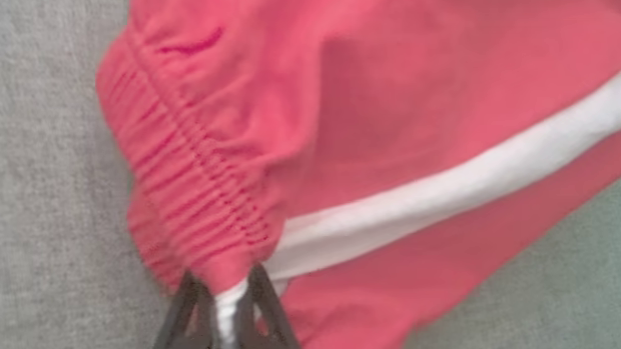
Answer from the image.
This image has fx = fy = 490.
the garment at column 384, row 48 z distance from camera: 104 millimeters
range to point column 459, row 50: 118 millimeters
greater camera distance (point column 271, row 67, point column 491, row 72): point column 491, row 72
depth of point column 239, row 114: 93 millimeters
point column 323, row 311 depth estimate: 108 millimeters
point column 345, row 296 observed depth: 113 millimeters
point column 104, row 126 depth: 122 millimeters
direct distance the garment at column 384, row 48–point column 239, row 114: 32 millimeters
